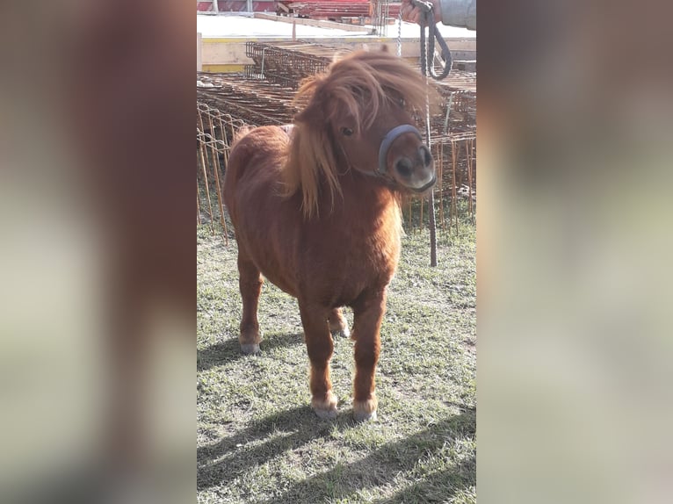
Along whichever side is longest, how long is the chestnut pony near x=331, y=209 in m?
Approximately 1.05 metres.
